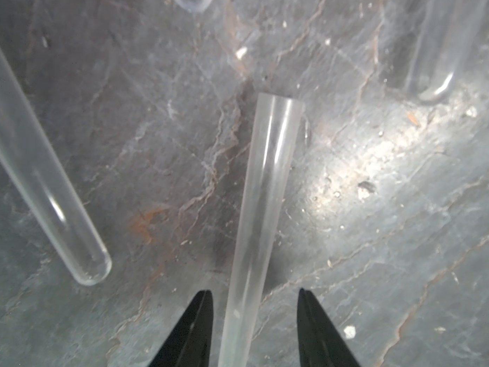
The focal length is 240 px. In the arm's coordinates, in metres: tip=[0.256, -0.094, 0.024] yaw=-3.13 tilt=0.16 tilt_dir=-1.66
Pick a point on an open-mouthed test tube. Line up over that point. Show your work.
Open-mouthed test tube: at (259, 224)
Going straight down, the gripper lands at: (253, 279)
Gap right in the picture: about 0.003 m
Gap up in the picture: about 0.027 m
Picture right, in the arm's axes = (cos(yaw), sin(yaw)) = (cos(-3.13), sin(-3.13)) = (-1.000, -0.012)
Picture up, in the arm's axes = (-sin(yaw), cos(yaw)) = (0.012, -1.000)
Move = gap right * picture right + gap up * picture up = 0.003 * (-1.000, -0.012) + 0.027 * (0.012, -1.000) = (-0.003, -0.027) m
Target = tip + move = (0.256, -0.094) + (-0.003, -0.027) = (0.253, -0.121) m
Length of the move = sqrt((-0.003)^2 + (-0.027)^2) = 0.027 m
Already lined up (within 0.02 m)? 0.027 >= 0.02, so no
